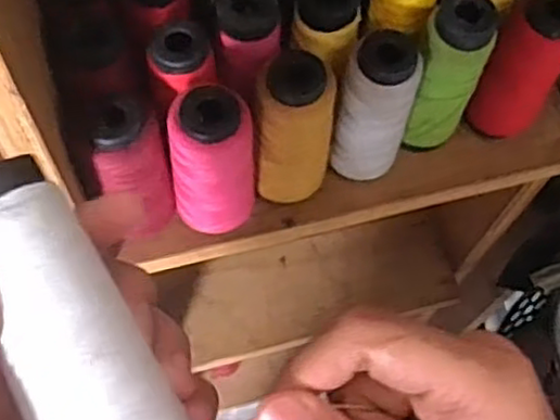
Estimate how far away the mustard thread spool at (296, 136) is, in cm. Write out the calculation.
Edge pixels: (300, 50), (286, 205)
Actual span ≈ 8.8 cm
Apparent span = √((300 - 286)² + (205 - 50)²) = 156 px
Focal length ≈ 750 px
Distance from the camera = focal length × actual span / apparent span = 750 × 8.8 / 156 = 42.3 cm
